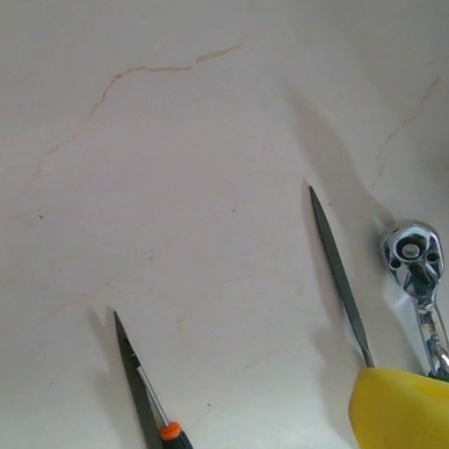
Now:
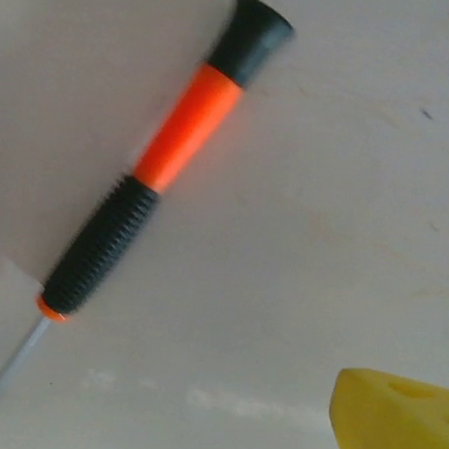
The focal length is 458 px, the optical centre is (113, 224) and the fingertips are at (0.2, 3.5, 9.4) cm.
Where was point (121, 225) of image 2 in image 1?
out of view
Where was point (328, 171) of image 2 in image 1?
[2, 251]
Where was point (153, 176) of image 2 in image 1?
out of view
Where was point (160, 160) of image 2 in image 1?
out of view
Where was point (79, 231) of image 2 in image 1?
out of view
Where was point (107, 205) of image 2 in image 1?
out of view
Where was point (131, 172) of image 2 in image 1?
out of view
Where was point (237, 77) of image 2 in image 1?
out of view
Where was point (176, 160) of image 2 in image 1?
out of view
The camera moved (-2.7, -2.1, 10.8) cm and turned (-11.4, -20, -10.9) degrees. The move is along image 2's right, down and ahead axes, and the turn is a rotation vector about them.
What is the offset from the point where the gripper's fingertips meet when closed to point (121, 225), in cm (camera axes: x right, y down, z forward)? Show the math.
Match in image 1: out of view, so can't triangulate
Estimated depth ≈ 11.5 cm
Right of the camera = (x - centre x) * depth / focal length = (121 - 113) * 11.5 / 458 = 0.2 cm
Down from the camera = (y - centre y) * depth / focal length = (225 - 224) * 11.5 / 458 = 0.0 cm
From the fingertips = (right, down, depth) - fingertips = (0.2, 0.0, 11.5) - (0.2, 3.5, 9.4) = (0.0, -3.5, 2.1) cm
If I closed now, would that point be between the fingertips? no
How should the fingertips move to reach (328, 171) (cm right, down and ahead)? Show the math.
Match in image 1: (2, 251)
Lens distortion: small
With the camera's turn undone = (2, 251) rotated by (11.4, 20, 10.9) degrees = (169, 153)
Parallax in x = 169 - 328 = -159 px
Pixels from centre = 169 - 113 = 56 px
Depth = (focal length * move right - pixels from centre * move ahead) / parallax = (458 * (-2.7) - 56 * 10.8) / (-159) = (-1236.6 - 604.8) / (-159) = -1841.4 / (-159) = 11.6 cm
Right of the camera = (x - centre x) * depth / focal length = (328 - 113) * 11.6 / 458 = 5.4 cm
Down from the camera = (y - centre y) * depth / focal length = (171 - 224) * 11.6 / 458 = -1.3 cm
From the fingertips = (right, down, depth) - fingertips = (5.4, -1.3, 11.6) - (0.2, 3.5, 9.4) = (5.2, -4.8, 2.2) cm
If I closed now, would that point be between the fingertips? no
